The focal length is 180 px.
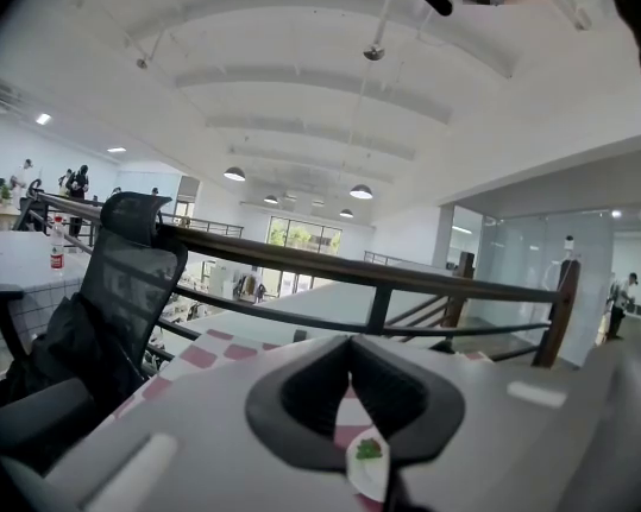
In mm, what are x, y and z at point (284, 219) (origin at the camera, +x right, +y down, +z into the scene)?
(-1096, -1114, 5393)

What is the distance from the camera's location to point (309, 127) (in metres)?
3.423

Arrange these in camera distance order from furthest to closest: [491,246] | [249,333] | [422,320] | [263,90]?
[491,246] > [263,90] > [422,320] > [249,333]

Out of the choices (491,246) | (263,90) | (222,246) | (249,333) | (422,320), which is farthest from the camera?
(491,246)

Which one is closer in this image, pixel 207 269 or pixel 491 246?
pixel 491 246

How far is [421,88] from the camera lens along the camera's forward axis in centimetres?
181.3

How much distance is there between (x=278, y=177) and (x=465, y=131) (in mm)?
5032

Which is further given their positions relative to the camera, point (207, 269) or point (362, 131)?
point (207, 269)

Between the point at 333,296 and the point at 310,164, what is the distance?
3878 mm

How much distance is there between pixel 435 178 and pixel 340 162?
101.33 inches

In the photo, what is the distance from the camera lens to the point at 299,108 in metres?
2.914

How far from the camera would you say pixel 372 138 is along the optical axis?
3.307 meters

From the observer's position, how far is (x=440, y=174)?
2639 mm

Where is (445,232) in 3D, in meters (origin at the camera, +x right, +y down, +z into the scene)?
(2.384, -0.446, 2.940)

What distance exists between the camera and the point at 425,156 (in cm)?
318.1

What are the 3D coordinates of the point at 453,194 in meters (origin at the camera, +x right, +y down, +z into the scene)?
(2.070, -0.969, 2.268)

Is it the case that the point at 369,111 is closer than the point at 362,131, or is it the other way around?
the point at 369,111

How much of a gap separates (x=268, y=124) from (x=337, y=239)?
3548 mm

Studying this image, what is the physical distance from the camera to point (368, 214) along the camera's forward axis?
5.249 metres

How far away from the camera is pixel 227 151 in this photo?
4507 millimetres

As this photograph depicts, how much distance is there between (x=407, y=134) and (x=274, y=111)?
2788 millimetres

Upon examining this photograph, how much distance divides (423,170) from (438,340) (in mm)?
3300

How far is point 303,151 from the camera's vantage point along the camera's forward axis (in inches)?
168.33
